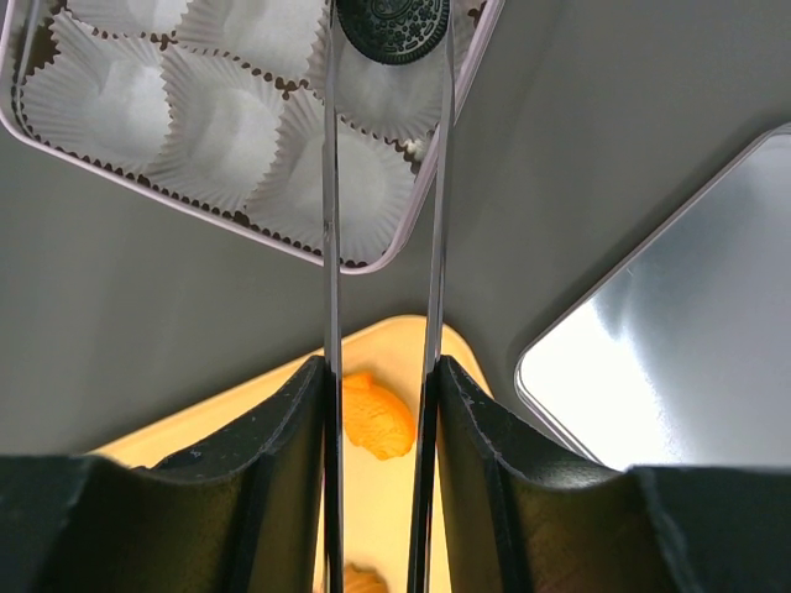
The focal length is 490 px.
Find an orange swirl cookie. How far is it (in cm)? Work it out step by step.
Location: (377, 420)
Edge pixels: (352, 443), (393, 394)
Size in pixels = sqrt((393 - 352)^2 + (443 - 394)^2) = 64 px
Actual size: about 3.5 cm
Depth = focal length * actual size / size in pixels = 490 * 3.5 / 64 = 26.8 cm
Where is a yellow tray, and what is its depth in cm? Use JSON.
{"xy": [388, 349], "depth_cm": 25.7}
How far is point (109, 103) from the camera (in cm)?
24.1
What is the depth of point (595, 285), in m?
0.24
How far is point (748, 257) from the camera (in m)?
0.23
